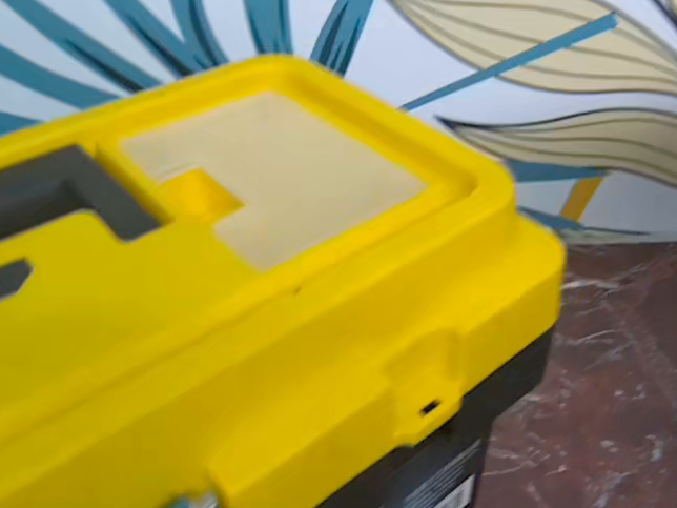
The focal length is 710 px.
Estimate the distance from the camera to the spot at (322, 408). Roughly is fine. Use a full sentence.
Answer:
The distance between the lens and the spot at (322, 408) is 190 millimetres.
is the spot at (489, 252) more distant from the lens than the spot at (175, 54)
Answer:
nope
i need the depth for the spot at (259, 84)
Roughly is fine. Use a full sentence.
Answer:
The depth at the spot at (259, 84) is 293 millimetres.
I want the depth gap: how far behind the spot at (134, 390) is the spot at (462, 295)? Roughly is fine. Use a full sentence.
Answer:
Depth-wise, the spot at (462, 295) exceeds the spot at (134, 390) by 56 millimetres.
